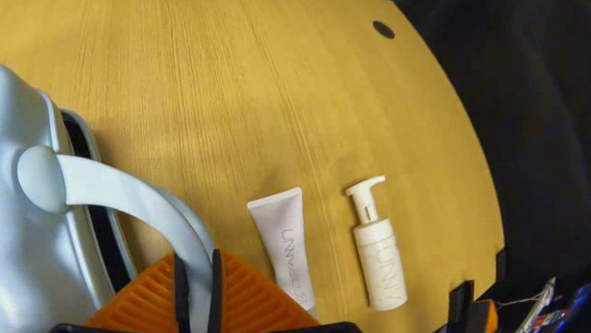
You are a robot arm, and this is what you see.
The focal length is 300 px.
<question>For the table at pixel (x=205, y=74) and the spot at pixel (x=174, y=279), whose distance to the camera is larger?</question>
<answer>The table at pixel (x=205, y=74), it's more distant.</answer>
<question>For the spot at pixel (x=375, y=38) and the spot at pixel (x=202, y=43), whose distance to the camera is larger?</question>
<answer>The spot at pixel (x=375, y=38), it's more distant.</answer>
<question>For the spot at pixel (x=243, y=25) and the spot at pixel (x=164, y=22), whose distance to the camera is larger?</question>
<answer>The spot at pixel (x=243, y=25), it's more distant.</answer>
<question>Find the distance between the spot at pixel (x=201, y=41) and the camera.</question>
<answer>It's about 13.8 inches away.</answer>
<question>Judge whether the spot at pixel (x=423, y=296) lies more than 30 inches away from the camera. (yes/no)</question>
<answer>No.</answer>
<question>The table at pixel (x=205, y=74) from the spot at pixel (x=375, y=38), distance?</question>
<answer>The distance is about 14.5 inches.</answer>
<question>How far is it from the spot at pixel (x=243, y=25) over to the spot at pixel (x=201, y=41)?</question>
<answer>3.2 inches</answer>
